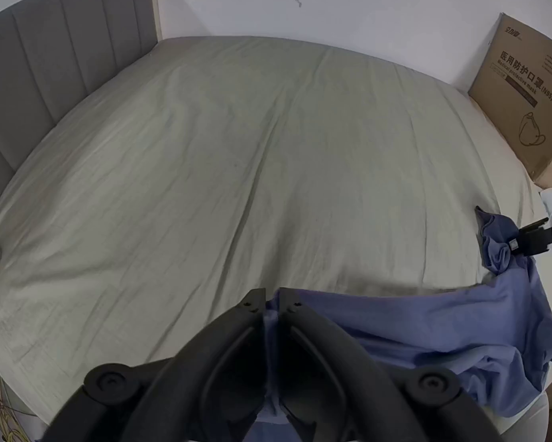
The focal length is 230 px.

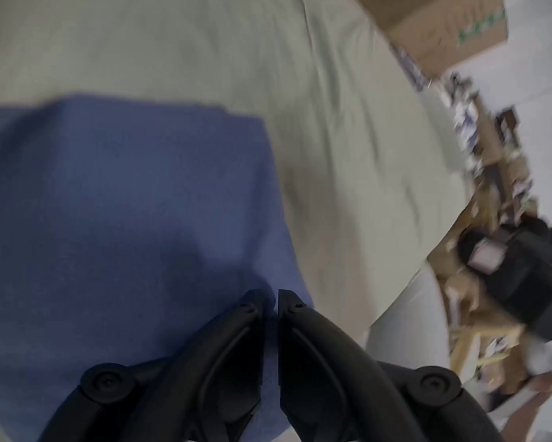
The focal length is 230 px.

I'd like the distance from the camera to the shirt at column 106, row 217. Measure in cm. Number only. 9.4
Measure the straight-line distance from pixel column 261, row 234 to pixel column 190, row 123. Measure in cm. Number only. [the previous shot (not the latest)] 25.2
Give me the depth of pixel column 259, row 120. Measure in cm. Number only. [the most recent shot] 16.3
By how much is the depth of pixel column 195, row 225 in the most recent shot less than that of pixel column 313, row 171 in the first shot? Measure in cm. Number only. 20.3
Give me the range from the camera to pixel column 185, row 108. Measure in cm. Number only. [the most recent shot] 13.1
